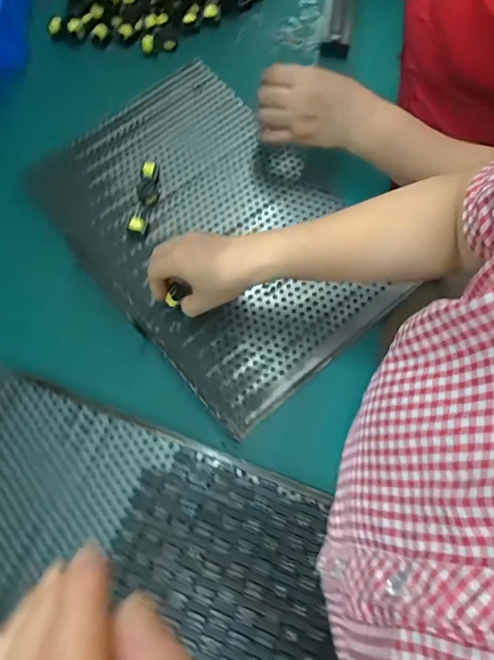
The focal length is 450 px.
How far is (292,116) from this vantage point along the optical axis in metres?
0.464

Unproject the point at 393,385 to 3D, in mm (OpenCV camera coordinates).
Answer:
(79, 30, 243)

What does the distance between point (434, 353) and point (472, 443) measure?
0.174ft

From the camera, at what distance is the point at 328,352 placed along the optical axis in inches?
18.88

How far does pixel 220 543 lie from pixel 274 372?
17.3cm

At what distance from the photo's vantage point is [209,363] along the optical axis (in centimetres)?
47.9

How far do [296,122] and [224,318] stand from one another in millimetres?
219

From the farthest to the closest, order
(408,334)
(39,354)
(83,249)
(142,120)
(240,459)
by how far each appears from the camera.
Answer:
(39,354), (142,120), (83,249), (240,459), (408,334)

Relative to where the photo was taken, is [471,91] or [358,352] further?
[471,91]

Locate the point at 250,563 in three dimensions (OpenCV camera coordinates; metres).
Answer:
(0.004, 0.212, 0.410)

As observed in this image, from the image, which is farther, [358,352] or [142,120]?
[142,120]

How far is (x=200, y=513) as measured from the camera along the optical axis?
42.2cm

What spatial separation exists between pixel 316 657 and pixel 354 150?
490 mm

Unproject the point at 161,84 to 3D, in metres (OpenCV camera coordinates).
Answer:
(-0.112, -0.322, 0.590)

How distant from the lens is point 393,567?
21.0 centimetres

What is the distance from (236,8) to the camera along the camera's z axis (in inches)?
24.57

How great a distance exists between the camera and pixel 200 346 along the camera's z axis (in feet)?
1.591

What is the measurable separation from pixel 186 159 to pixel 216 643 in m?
0.513

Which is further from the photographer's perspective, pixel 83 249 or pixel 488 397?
pixel 83 249

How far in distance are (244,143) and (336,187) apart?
0.128 m

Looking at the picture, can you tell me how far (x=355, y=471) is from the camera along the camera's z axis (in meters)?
0.253

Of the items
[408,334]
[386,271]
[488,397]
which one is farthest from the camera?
[386,271]

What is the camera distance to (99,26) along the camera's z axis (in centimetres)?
59.3
